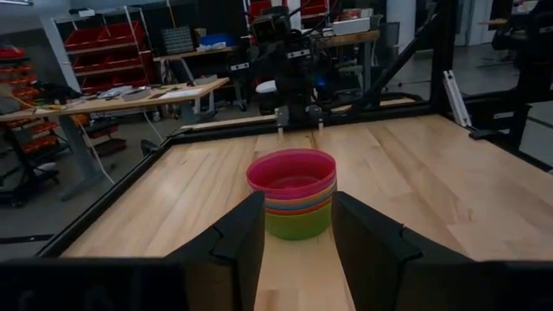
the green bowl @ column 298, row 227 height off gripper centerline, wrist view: down by 143 millimeters
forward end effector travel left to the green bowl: 199 millimeters
